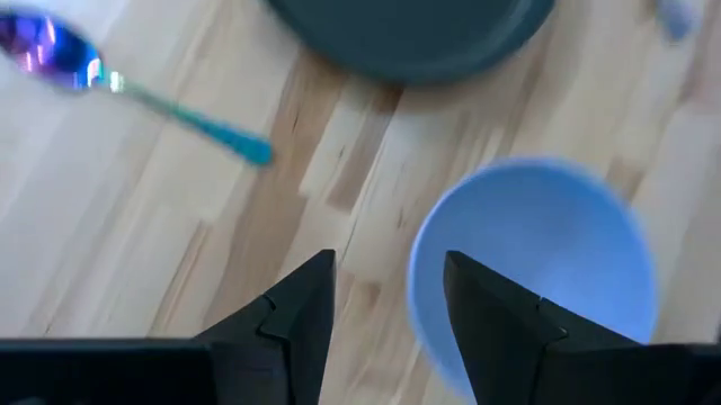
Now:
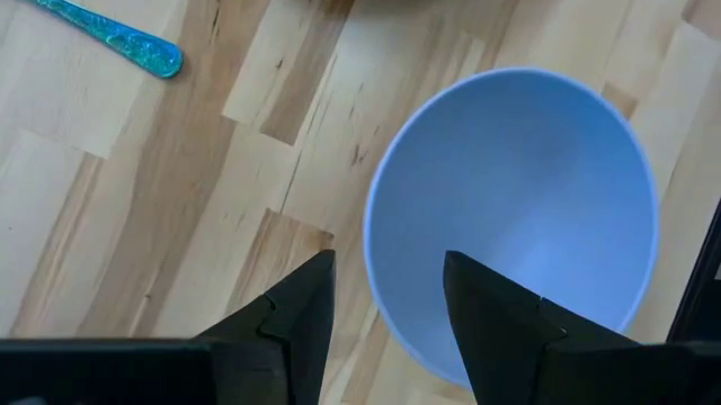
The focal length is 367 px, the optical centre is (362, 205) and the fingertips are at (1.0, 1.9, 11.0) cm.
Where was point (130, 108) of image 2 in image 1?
[232, 187]
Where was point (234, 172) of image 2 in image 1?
[305, 235]
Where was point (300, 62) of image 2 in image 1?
[356, 150]
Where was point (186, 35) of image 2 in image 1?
[275, 133]
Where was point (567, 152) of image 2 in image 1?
[575, 223]
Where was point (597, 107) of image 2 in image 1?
[597, 191]
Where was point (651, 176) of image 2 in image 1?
[649, 247]
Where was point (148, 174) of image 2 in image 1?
[242, 237]
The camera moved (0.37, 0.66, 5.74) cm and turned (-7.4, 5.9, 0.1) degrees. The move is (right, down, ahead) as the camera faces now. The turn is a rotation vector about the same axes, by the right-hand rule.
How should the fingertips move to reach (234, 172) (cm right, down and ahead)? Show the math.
Match in image 1: (305, 235)
Lens distortion: small
Corrected for the turn = (305, 235) rotated by (7.4, -5.9, -0.1) degrees = (266, 188)
Disparity in x = 266 − 234 = 32 px
Pixels from centre = 266 − 362 = -96 px
Depth = (focal length × move right − pixels from centre × move ahead) / disparity = (367 × 0.37 − (-96) × 5.74) / 32 = (135.79 − (-551.04)) / 32 = 686.83 / 32 = 21.5 cm
Right of the camera = (x − centre x) × depth / focal length = (234 − 362) × 21.5 / 367 = -7.5 cm
Down from the camera = (y − centre y) × depth / focal length = (172 − 205) × 21.5 / 367 = -1.9 cm
From the fingertips = (right, down, depth) − fingertips = (-7.5, -1.9, 21.5) − (1.0, 1.9, 11.0) = (-8.5, -3.8, 10.5) cm
Would closing now pinch that exact spot? no
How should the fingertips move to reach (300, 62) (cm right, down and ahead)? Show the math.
Match in image 1: (356, 150)
Lens distortion: small
Corrected for the turn = (356, 150) rotated by (7.4, -5.9, -0.1) degrees = (317, 100)
Disparity in y = 100 − 62 = 38 px
Pixels from centre = 100 − 205 = -105 px
Depth = (focal length × move down − pixels from centre × move ahead) / disparity = (367 × 0.66 − (-105) × 5.74) / 38 = (242.22 − (-602.7)) / 38 = 844.92 / 38 = 22.2 cm
Right of the camera = (x − centre x) × depth / focal length = (300 − 362) × 22.2 / 367 = -3.8 cm
Down from the camera = (y − centre y) × depth / focal length = (62 − 205) × 22.2 / 367 = -8.7 cm
From the fingertips = (right, down, depth) − fingertips = (-3.8, -8.7, 22.2) − (1.0, 1.9, 11.0) = (-4.8, -10.6, 11.2) cm
Would closing now pinch that exact spot? no
